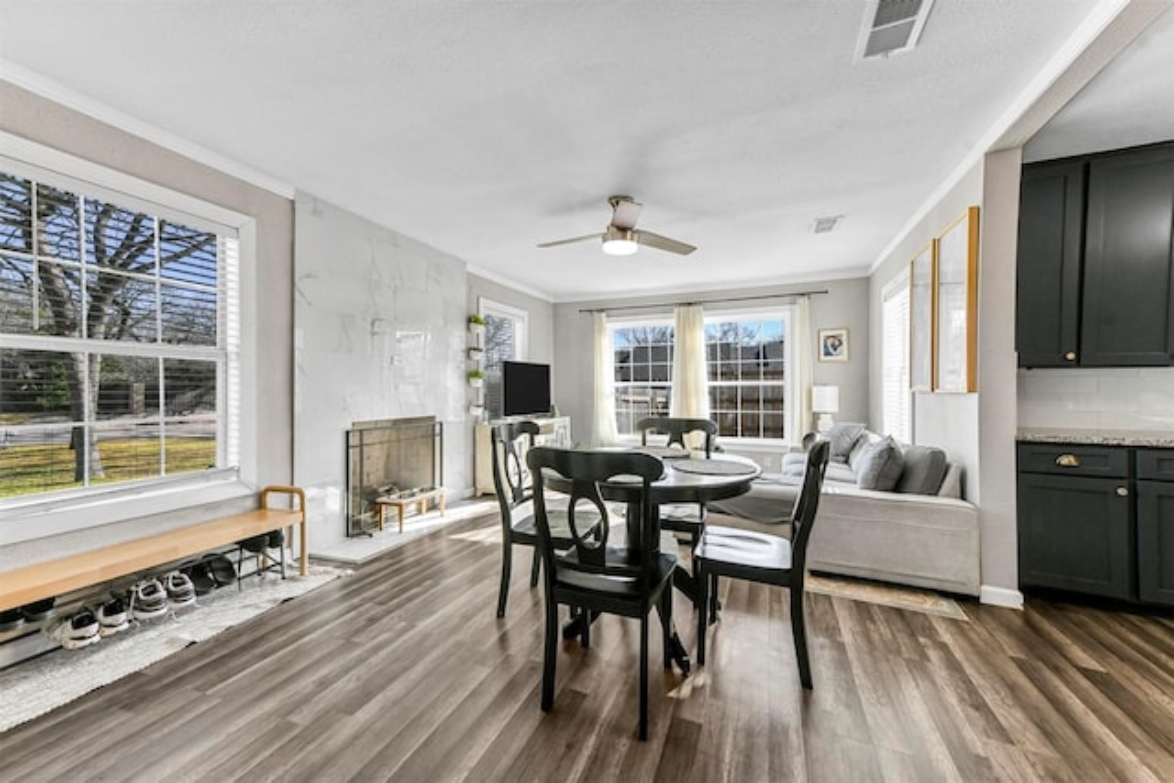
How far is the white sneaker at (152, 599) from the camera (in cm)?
248.8
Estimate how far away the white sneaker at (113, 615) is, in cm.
235.5
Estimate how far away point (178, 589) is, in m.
2.635
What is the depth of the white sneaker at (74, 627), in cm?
224.0
